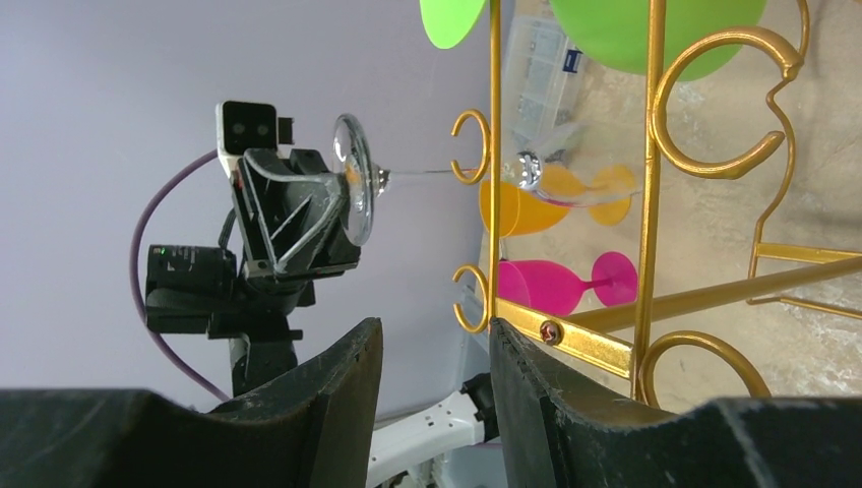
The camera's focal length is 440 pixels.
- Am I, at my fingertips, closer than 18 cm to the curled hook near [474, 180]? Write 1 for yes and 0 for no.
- 1
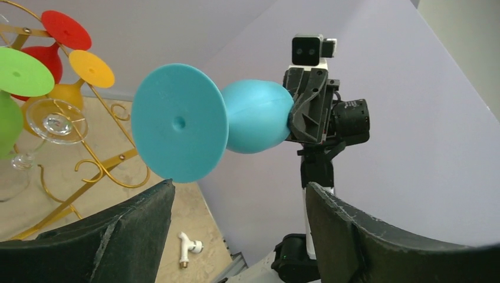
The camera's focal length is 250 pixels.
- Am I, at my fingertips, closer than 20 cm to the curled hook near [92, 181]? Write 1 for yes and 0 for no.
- 0
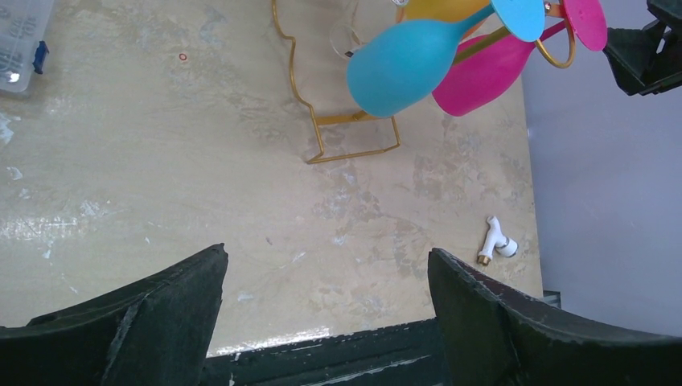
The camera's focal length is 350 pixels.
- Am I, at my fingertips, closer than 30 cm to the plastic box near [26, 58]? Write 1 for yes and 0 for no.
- 0
